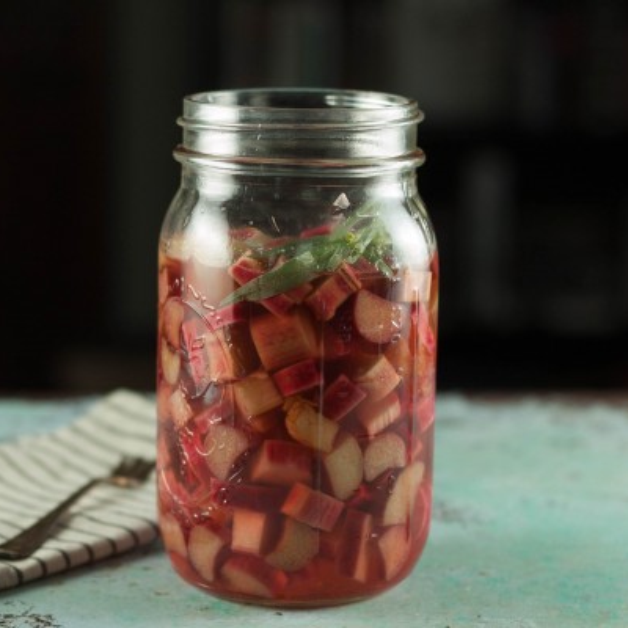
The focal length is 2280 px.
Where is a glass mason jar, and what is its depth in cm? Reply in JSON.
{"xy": [299, 349], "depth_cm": 78.1}
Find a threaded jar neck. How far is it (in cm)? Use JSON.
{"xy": [299, 129], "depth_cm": 78.5}
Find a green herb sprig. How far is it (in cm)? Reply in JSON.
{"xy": [319, 256], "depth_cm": 77.7}
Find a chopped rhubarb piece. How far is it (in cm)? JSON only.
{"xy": [313, 507], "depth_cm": 78.7}
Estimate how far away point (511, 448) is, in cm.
102.6
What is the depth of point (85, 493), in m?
0.924
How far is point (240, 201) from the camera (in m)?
0.799
